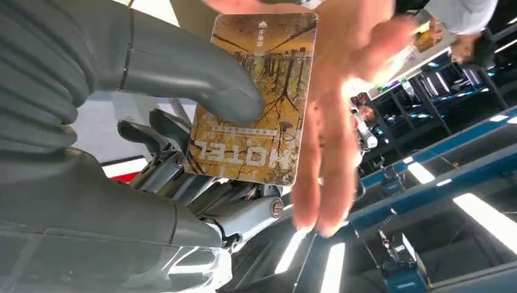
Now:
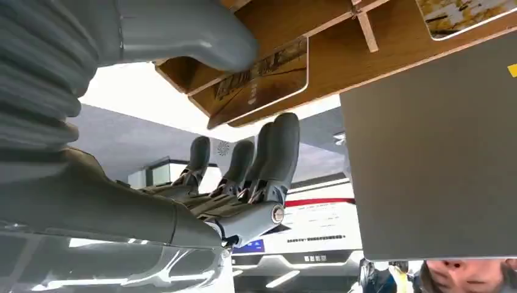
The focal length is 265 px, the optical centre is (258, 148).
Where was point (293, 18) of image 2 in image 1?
out of view
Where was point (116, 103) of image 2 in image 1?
out of view
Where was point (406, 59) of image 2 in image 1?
out of view
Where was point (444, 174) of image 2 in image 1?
out of view
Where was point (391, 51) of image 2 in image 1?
out of view
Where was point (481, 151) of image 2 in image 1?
out of view
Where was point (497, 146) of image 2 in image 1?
out of view
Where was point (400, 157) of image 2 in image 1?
out of view
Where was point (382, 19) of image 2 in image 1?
out of view
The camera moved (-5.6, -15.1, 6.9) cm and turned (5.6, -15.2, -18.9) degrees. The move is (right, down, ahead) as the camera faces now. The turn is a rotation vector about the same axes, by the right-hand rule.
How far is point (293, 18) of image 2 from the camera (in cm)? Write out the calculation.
Same point in image 1: out of view, so can't triangulate
Depth ≈ 12.8 cm
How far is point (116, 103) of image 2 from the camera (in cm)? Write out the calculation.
Same point in image 1: out of view, so can't triangulate
Depth ≈ 40.0 cm
